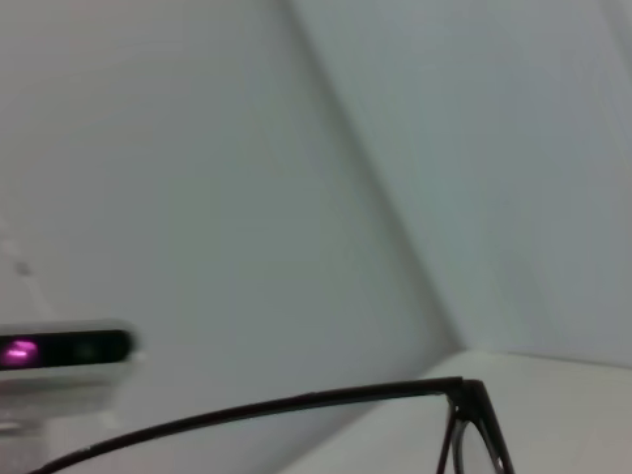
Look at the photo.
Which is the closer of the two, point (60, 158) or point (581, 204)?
point (581, 204)
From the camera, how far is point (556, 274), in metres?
0.689 m
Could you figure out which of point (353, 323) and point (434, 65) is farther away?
point (353, 323)
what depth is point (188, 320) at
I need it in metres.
0.733 m
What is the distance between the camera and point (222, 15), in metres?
0.813 m
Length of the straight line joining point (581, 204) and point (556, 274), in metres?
0.098 m
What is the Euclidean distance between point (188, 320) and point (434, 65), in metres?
0.320 m
